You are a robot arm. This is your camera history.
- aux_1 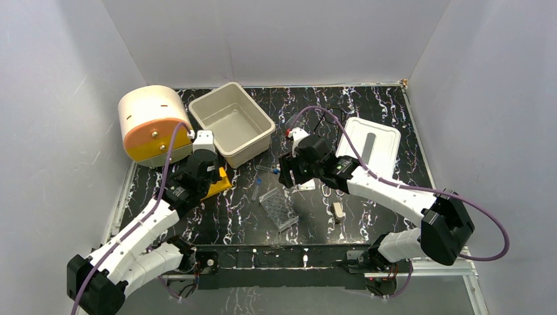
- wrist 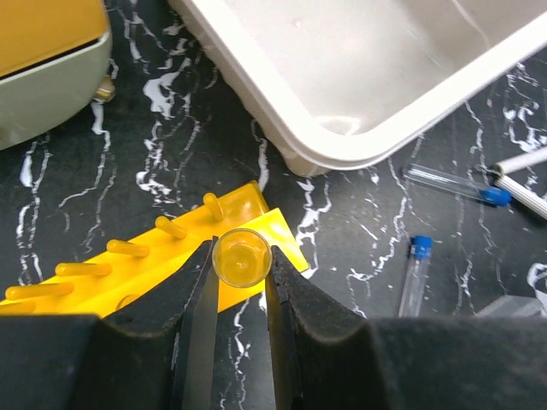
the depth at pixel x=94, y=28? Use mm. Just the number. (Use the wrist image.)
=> 211
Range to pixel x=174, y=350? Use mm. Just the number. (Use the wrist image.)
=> 66
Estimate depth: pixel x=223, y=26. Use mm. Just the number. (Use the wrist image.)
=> 168
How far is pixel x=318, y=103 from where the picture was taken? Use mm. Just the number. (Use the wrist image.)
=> 317
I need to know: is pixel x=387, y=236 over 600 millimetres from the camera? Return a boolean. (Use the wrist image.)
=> False
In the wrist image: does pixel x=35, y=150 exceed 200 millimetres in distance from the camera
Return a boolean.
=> True
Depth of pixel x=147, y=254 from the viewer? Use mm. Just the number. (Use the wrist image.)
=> 213
